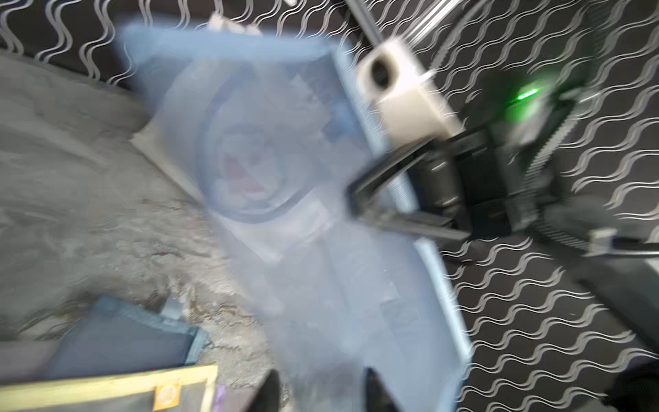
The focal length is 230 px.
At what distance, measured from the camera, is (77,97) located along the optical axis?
288mm

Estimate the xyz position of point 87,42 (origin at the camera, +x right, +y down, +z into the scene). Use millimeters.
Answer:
(-329, -198, 318)

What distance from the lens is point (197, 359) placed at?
26.7cm

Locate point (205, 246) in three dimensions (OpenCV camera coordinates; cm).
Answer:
(-17.1, 6.9, 33.2)

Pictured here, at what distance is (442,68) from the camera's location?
60.6cm

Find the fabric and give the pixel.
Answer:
(320, 292)

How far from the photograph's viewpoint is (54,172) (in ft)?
0.805

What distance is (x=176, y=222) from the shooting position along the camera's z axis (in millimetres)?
316

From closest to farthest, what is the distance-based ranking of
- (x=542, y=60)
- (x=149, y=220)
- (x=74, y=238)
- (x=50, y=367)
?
1. (x=50, y=367)
2. (x=74, y=238)
3. (x=149, y=220)
4. (x=542, y=60)

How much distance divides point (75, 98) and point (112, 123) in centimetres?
4.1

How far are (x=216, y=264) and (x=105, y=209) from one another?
140 mm

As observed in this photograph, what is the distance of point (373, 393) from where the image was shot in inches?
2.94

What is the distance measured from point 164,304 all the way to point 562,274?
2.291 feet

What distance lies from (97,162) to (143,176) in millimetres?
46

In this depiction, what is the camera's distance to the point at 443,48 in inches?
23.62

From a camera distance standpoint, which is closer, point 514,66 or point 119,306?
point 119,306

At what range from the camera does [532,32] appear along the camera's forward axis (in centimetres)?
51.3
